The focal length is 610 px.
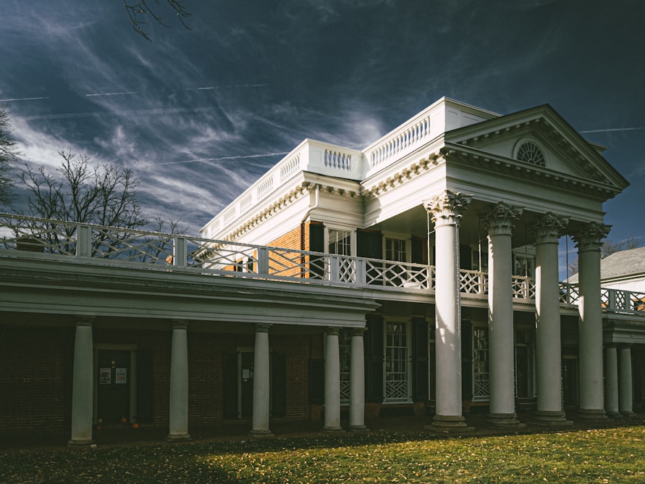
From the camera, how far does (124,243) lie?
14333 millimetres

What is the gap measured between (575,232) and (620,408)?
7.79 meters

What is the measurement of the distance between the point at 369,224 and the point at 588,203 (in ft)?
25.9

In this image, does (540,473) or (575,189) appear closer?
(540,473)

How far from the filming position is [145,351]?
1743 centimetres

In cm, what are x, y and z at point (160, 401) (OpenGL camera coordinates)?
(-467, -460, -1761)

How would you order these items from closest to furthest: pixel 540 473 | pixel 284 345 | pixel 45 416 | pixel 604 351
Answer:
pixel 540 473 → pixel 45 416 → pixel 284 345 → pixel 604 351

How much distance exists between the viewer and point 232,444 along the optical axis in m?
13.9

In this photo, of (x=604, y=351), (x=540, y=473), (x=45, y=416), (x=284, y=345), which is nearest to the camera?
(x=540, y=473)

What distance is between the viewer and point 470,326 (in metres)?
22.9

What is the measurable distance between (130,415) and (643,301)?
2338cm

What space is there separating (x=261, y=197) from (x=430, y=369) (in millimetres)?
9695

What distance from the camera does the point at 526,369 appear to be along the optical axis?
24.8 metres

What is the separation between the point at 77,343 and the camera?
1324 centimetres

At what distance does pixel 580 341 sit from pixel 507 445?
856cm

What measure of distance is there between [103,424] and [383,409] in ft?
29.0

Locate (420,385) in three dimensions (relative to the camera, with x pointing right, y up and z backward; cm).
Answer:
(340, -500, -2104)

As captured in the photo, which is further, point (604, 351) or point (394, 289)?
point (604, 351)

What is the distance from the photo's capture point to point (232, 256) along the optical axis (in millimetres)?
26657

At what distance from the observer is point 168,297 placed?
46.7ft

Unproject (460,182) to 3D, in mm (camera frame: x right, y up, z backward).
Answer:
(4226, 1825, -18442)

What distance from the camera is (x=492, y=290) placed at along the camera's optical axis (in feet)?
62.2

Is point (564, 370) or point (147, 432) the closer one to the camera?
point (147, 432)
